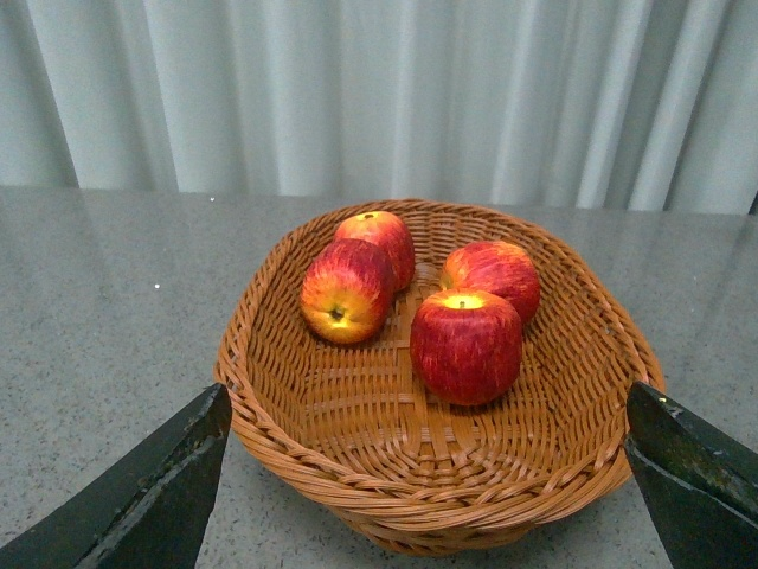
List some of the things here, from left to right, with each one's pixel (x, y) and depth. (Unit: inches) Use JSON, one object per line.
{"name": "red apple", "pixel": [346, 294], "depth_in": 12.4}
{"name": "brown wicker basket", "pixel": [352, 430], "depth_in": 10.8}
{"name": "red apple", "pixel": [384, 229], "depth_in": 14.8}
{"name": "red apple", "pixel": [466, 346], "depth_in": 10.2}
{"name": "red apple", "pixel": [506, 270], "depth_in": 12.6}

